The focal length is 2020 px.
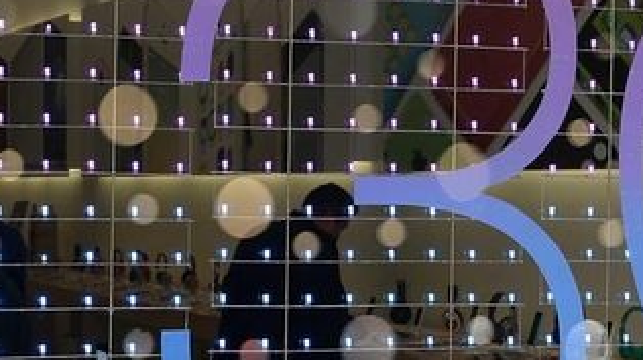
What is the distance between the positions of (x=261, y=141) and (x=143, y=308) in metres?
0.44

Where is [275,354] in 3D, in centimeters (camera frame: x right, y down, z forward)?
(-10, 39, 449)

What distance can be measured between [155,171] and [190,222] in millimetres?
132

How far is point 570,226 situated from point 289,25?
78cm

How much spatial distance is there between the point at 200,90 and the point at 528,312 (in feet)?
2.92

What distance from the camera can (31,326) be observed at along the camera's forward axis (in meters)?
4.38

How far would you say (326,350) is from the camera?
4.52 m

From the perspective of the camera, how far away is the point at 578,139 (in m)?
4.63

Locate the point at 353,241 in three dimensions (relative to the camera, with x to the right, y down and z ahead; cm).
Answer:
(7, 14, 451)

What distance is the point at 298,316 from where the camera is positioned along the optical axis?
4.51 meters

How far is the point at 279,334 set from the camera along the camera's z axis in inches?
177

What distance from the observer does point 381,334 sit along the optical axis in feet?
14.8

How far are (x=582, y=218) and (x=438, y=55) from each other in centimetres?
50

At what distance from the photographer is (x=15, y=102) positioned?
4357 millimetres

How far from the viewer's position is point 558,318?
15.1ft

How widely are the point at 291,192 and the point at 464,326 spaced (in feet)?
1.62

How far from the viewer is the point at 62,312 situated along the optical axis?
14.4 ft

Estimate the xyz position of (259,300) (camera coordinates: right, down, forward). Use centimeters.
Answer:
(-14, 26, 448)
